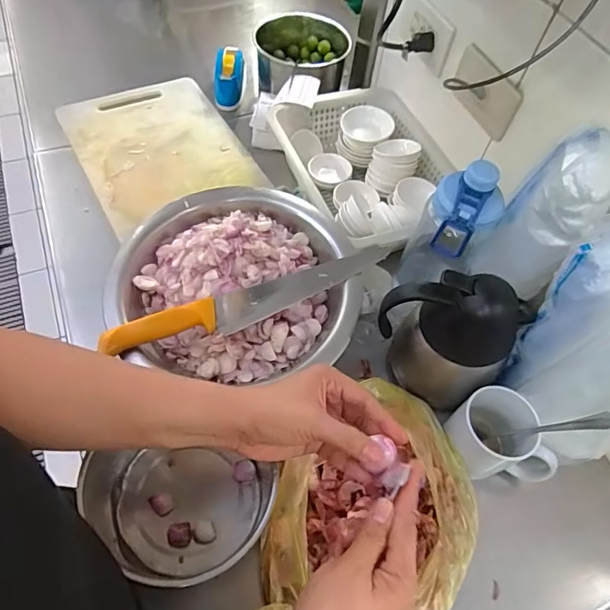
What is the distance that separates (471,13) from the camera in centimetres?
65.6

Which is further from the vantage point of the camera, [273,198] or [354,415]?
[273,198]

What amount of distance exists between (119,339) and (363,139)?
518mm

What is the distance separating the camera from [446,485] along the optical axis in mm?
515

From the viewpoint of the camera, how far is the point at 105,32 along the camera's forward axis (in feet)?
3.856

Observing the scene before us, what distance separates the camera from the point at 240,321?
0.564 meters

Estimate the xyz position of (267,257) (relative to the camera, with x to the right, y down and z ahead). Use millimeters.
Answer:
(-47, -61, 605)

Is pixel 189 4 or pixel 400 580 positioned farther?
pixel 189 4

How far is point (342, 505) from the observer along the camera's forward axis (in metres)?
0.490

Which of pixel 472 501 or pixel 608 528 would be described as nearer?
pixel 472 501

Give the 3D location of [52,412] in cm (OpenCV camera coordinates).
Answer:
(-19.4, 8.3, 36.7)

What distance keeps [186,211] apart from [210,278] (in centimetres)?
13.2

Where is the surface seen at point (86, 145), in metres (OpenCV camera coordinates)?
(-0.368, -0.267, 0.803)

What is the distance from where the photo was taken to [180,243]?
0.625 meters

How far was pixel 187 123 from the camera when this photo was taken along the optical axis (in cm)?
86.2

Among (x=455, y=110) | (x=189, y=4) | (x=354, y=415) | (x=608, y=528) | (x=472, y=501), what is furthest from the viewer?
(x=189, y=4)

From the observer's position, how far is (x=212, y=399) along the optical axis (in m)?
0.394

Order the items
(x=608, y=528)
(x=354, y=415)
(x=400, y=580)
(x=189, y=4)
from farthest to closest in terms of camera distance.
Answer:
(x=189, y=4)
(x=608, y=528)
(x=354, y=415)
(x=400, y=580)

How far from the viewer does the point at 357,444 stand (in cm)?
37.5

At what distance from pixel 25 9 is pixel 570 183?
49.51 inches

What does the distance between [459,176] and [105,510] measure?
1.699 feet

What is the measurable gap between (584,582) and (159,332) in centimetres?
55.9

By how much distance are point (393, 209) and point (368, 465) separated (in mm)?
425
